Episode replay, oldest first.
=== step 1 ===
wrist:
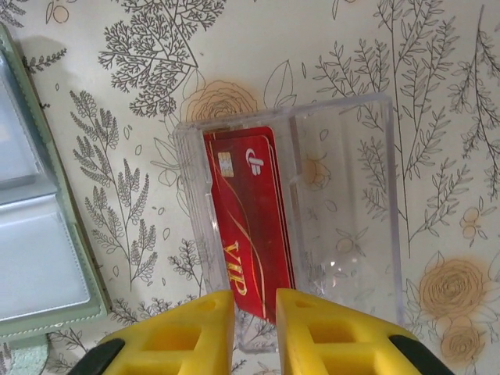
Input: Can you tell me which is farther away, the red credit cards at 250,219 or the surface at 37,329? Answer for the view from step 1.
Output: The surface at 37,329
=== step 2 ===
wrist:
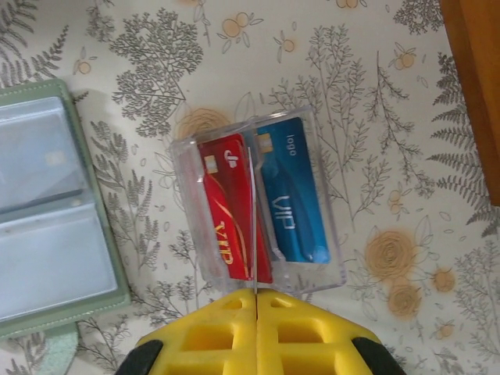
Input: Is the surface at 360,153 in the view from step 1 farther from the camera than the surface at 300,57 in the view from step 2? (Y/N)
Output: N
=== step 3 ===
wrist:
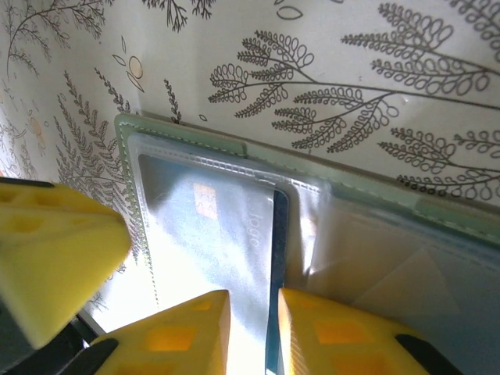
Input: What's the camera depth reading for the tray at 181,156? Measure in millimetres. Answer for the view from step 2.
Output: 210 millimeters
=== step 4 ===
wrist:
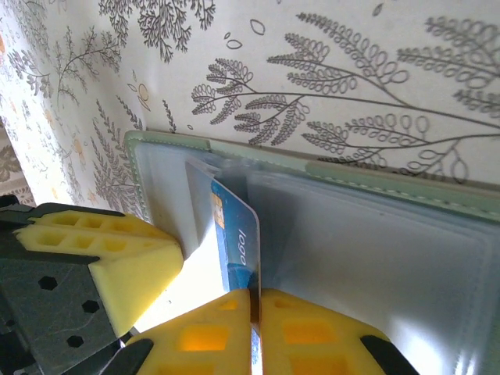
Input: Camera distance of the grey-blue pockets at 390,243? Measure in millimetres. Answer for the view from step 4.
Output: 72 millimeters
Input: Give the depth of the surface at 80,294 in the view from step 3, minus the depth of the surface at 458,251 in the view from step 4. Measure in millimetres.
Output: 33 millimeters
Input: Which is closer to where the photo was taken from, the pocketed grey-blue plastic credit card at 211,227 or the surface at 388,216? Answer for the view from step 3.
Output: The surface at 388,216
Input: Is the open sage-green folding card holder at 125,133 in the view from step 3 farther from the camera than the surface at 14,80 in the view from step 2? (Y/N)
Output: N
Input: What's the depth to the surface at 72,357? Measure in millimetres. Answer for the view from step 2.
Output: 214 millimeters
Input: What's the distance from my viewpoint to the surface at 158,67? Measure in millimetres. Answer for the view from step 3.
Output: 96 millimeters
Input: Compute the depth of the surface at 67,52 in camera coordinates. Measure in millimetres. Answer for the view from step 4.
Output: 178 millimeters
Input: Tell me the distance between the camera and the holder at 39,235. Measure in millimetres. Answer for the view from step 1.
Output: 158 millimeters
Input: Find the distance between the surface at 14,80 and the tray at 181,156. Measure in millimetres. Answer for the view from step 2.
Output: 117 millimeters
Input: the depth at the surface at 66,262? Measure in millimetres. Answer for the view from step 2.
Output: 203 millimeters
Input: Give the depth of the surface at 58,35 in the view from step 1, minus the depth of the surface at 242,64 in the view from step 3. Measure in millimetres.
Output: 70 millimeters
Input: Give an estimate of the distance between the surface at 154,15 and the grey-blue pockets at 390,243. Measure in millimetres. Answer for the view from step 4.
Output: 107 millimeters
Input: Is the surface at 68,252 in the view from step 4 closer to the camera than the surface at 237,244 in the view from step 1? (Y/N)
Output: Y
